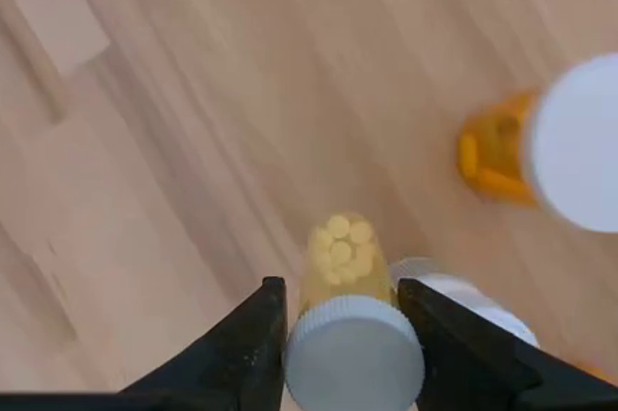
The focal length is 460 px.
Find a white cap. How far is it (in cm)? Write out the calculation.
Position in the image: (353, 353)
Edges: (285, 361), (423, 361)
Apparent size = 423 − 285 = 138 px
True size ≈ 2.5 cm
Depth = focal length × true size / apparent size = 460 × 2.5 / 138 = 8.3 cm
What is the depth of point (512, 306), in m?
0.18
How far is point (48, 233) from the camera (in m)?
0.33
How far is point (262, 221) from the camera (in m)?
0.33
